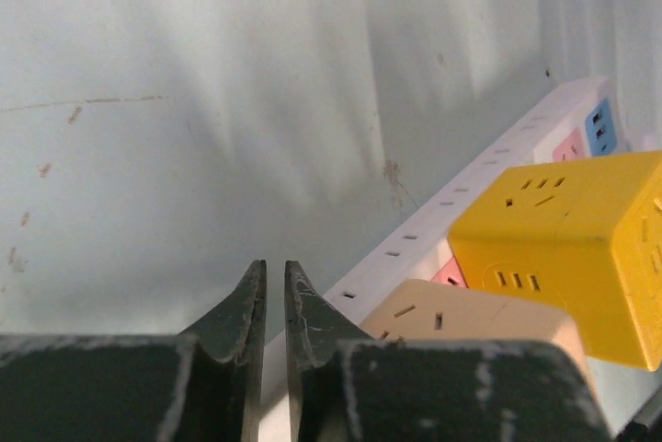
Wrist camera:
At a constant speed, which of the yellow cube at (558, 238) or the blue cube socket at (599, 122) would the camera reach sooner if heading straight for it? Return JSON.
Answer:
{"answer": "the yellow cube"}
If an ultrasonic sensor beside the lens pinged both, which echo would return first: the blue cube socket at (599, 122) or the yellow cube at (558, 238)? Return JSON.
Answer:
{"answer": "the yellow cube"}
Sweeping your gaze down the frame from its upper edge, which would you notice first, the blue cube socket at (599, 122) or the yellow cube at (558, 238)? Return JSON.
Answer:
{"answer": "the blue cube socket"}
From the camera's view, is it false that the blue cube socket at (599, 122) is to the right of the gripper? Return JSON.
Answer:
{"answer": "no"}
